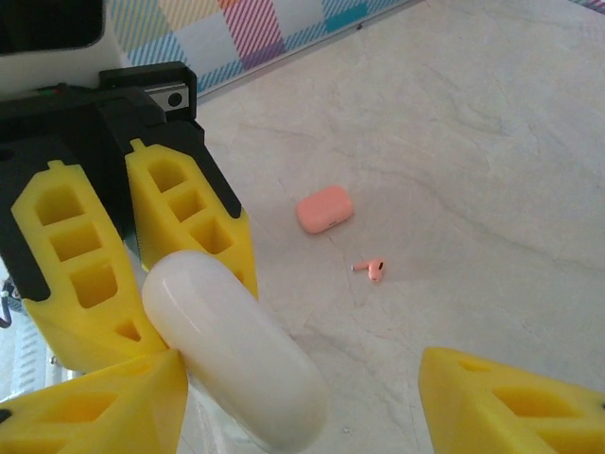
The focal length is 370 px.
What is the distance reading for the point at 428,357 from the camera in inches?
3.43

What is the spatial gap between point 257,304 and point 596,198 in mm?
397

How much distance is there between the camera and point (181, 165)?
118mm

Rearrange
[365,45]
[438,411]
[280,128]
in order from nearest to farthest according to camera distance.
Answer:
1. [438,411]
2. [280,128]
3. [365,45]

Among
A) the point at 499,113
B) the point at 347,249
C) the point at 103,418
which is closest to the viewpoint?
the point at 103,418

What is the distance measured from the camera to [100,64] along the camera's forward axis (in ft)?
0.430

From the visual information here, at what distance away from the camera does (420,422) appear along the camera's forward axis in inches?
11.21

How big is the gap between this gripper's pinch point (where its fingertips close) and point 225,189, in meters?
0.061

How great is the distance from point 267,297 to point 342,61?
397 millimetres

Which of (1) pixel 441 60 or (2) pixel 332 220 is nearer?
(2) pixel 332 220

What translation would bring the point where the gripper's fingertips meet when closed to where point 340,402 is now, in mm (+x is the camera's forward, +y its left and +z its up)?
(213, -34, -109)

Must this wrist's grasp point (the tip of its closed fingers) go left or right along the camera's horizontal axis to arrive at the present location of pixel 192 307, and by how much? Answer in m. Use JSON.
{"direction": "left", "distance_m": 0.026}

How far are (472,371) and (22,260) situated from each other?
105 mm

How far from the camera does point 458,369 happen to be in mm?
76

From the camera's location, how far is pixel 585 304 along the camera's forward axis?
0.995 ft

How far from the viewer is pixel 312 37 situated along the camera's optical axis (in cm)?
70.6

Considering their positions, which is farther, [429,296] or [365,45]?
[365,45]

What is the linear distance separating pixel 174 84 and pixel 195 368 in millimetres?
112

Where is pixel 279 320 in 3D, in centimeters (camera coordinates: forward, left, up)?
(36.0, 1.8, -8.9)

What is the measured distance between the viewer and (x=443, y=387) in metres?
0.079

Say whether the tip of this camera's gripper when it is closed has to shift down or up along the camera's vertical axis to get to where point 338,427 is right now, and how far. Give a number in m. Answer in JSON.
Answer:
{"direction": "down", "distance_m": 0.124}

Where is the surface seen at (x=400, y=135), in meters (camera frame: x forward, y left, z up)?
(0.458, -0.126, 0.114)

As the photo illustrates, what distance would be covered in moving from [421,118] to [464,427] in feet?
1.482

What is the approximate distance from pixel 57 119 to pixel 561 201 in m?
0.413

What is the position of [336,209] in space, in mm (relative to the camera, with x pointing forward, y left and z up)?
(395, -40, 20)

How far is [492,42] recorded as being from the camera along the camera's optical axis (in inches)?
20.43
